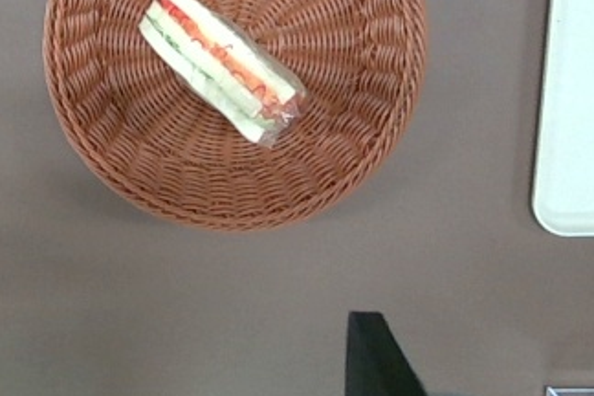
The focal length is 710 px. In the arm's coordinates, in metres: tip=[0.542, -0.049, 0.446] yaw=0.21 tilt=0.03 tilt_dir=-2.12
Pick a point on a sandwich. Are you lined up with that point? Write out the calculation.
Sandwich: at (224, 65)
Going straight down, the gripper lands at: (187, 71)
Gap right in the picture ≈ 0.026 m
Gap up in the picture ≈ 0.007 m
Picture right, in the arm's axes = (cos(yaw), sin(yaw)) = (cos(0.21), sin(0.21)) = (0.978, 0.208)
Picture up, in the arm's axes = (-sin(yaw), cos(yaw)) = (-0.208, 0.978)
Move = gap right × picture right + gap up × picture up = 0.026 × (0.978, 0.208) + 0.007 × (-0.208, 0.978) = (0.024, 0.012) m
New position = tip + move = (0.542, -0.049) + (0.024, 0.012) = (0.566, -0.037) m
Distance to move = √(0.024² + 0.012²) = 0.027 m
Lined up (within 0.02 m)? 0.027 ≥ 0.02, so no
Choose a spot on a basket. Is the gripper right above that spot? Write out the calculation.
Basket: at (136, 149)
Going straight down, the gripper lands at: (187, 71)
Gap right in the picture ≈ -0.046 m
Gap up in the picture ≈ -0.076 m
Picture right, in the arm's axes = (cos(yaw), sin(yaw)) = (cos(0.21), sin(0.21)) = (0.978, 0.208)
Picture up, in the arm's axes = (-sin(yaw), cos(yaw)) = (-0.208, 0.978)
Move = gap right × picture right + gap up × picture up = -0.046 × (0.978, 0.208) + (-0.076) × (-0.208, 0.978) = (-0.029, -0.084) m
New position = tip + move = (0.542, -0.049) + (-0.029, -0.084) = (0.513, -0.133) m
Distance to move = √((-0.029)² + (-0.084)²) = 0.089 m
Lined up (within 0.02 m)? 0.089 ≥ 0.02, so no
